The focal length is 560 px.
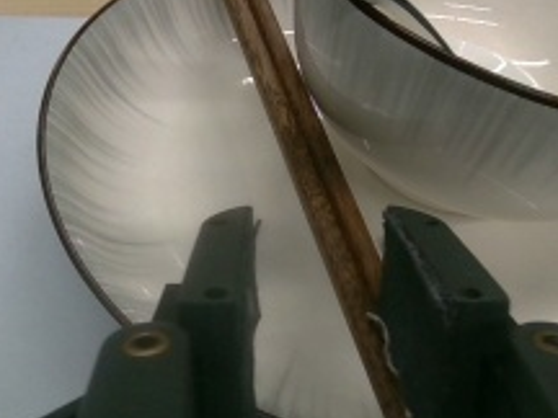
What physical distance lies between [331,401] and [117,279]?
54mm

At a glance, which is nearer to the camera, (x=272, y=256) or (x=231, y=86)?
(x=272, y=256)

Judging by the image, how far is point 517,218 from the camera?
141 mm

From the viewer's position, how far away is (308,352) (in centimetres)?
13.4

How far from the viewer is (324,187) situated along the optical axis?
0.125 m

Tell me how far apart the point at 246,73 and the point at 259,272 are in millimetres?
77

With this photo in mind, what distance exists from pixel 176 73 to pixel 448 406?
0.142 metres

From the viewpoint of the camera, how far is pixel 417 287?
8.0cm

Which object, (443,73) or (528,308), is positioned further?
(528,308)

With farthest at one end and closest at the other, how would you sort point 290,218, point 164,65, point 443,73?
point 164,65 > point 290,218 > point 443,73

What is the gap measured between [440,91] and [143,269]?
7.9cm

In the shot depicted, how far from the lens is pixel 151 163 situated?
163mm

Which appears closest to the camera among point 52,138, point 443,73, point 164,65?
point 443,73

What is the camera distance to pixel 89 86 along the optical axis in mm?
156

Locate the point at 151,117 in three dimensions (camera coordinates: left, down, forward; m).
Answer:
(0.039, -0.028, 0.171)

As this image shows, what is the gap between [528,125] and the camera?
0.107m

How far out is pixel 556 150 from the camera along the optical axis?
11.0 cm

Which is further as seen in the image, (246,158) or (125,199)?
(246,158)

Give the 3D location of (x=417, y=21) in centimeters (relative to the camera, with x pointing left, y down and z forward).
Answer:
(-2.9, -3.9, 12.0)

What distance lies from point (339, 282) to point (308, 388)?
0.034 metres

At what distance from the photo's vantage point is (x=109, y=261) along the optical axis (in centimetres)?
12.7

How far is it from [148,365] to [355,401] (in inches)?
2.66

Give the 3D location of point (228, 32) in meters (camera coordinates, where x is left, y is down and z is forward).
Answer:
(0.018, -0.061, 0.195)
